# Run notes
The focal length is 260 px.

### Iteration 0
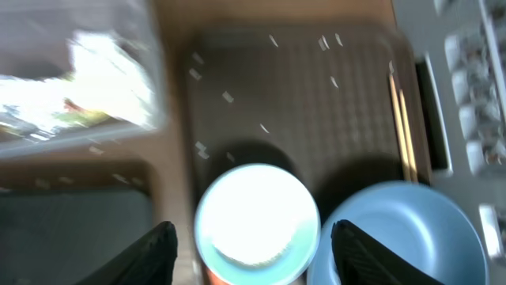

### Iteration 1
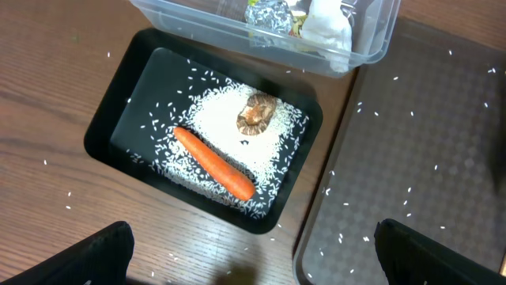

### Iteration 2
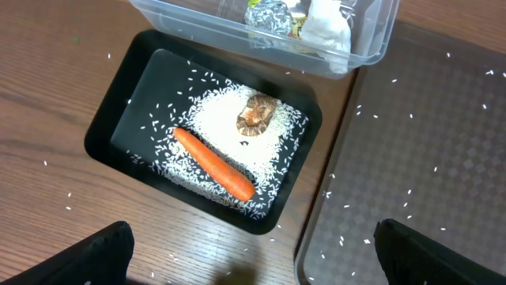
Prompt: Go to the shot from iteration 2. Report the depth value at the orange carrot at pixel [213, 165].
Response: 342 mm.

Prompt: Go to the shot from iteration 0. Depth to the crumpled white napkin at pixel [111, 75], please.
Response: About 253 mm.

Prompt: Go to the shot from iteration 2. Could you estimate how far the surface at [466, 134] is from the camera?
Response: Approximately 364 mm.

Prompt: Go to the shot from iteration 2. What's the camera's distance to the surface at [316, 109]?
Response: Roughly 368 mm.

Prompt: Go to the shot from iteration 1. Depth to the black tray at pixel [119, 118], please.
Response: Roughly 365 mm.

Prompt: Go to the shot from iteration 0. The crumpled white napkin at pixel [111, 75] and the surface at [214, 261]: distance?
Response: Roughly 211 mm in a straight line.

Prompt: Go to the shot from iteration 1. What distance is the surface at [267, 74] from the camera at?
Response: 371 mm, roughly.

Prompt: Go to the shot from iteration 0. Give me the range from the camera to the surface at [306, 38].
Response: The depth is 319 mm.

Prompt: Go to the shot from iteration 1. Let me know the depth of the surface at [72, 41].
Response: Close to 375 mm.

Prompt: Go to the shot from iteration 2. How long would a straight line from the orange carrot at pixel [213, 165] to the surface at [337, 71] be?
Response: Approximately 205 mm.

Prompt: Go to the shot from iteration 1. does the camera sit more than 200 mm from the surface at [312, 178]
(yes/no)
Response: yes

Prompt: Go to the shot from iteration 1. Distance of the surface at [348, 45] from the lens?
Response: Close to 347 mm.

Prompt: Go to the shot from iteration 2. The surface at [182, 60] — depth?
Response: I'd say 372 mm.

